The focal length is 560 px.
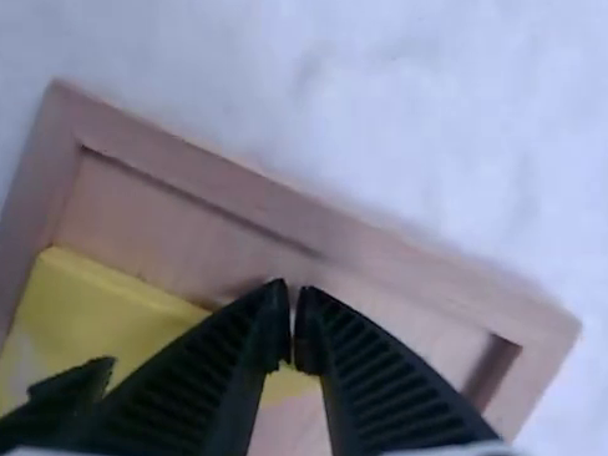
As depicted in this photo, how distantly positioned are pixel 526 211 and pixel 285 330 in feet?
0.20

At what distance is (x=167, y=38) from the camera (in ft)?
0.38

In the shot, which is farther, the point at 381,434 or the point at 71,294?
the point at 71,294

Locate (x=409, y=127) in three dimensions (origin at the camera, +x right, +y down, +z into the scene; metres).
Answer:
(0.022, -0.021, 0.119)

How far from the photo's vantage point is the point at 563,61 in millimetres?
115

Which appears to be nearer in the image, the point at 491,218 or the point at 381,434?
the point at 381,434

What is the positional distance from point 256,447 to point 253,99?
0.09m

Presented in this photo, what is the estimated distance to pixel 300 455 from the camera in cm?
14.4

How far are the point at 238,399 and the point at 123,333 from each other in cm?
4.6

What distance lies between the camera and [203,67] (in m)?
0.12

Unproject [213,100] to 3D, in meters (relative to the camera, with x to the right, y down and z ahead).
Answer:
(-0.019, -0.027, 0.118)

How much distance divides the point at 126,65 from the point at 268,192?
39 millimetres

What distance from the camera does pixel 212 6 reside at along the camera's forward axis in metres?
0.11

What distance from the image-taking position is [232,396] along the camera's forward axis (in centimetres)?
9.4

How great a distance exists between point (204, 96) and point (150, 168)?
0.064 ft

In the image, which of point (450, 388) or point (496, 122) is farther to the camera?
point (496, 122)

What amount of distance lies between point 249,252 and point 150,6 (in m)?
0.06

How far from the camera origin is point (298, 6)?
11.3 cm

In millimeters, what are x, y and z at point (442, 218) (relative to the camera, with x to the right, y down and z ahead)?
(31, -2, 125)

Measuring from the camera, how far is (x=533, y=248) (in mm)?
127

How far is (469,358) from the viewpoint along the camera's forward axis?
0.443ft
